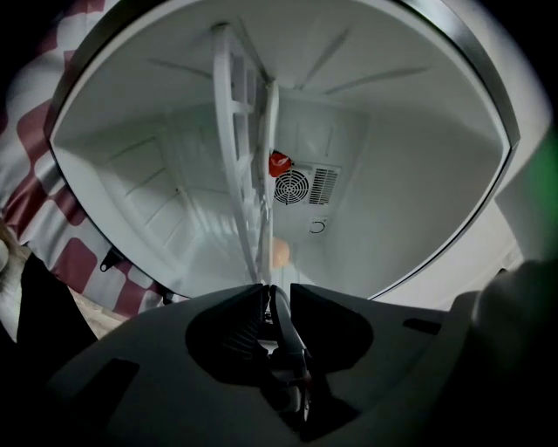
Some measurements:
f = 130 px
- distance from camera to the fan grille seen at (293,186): 26 centimetres
